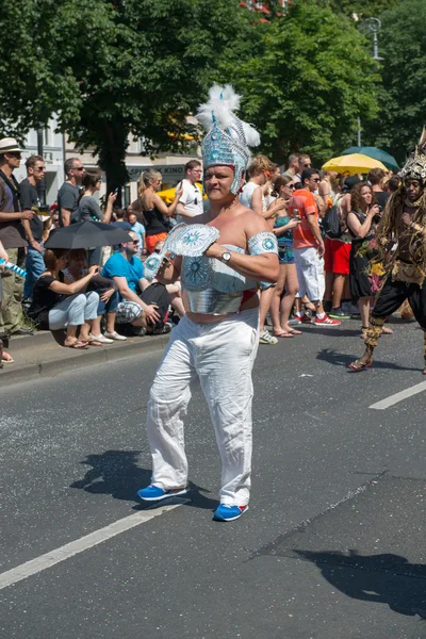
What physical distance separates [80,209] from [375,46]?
2711 cm

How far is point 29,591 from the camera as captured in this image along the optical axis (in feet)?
16.3

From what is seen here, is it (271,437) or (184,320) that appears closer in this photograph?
(184,320)

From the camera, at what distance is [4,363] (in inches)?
427

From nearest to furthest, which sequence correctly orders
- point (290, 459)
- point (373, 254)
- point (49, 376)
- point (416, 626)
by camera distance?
point (416, 626) < point (290, 459) < point (49, 376) < point (373, 254)

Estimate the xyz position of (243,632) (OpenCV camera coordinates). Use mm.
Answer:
(122, 1258, 4441)

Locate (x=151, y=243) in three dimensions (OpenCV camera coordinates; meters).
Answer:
(-0.81, -1.00, 14.52)

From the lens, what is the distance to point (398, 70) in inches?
2219

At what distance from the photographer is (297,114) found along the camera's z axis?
128 ft

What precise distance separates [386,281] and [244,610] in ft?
20.3

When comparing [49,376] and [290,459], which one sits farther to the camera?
[49,376]

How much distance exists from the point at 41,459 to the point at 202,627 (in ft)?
10.4

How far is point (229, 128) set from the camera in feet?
19.7

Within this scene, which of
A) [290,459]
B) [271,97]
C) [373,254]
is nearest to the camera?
[290,459]

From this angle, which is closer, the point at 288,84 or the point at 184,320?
the point at 184,320

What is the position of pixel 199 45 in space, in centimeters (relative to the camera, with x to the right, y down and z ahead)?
(-49, -1018, 4097)

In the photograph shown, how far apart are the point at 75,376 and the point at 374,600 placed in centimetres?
637

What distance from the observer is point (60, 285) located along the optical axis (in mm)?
11562

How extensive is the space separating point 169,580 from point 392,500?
178cm

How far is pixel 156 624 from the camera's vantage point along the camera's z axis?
4535mm

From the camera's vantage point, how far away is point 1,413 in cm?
901

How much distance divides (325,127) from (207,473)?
34.4 m

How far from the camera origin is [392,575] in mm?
5090
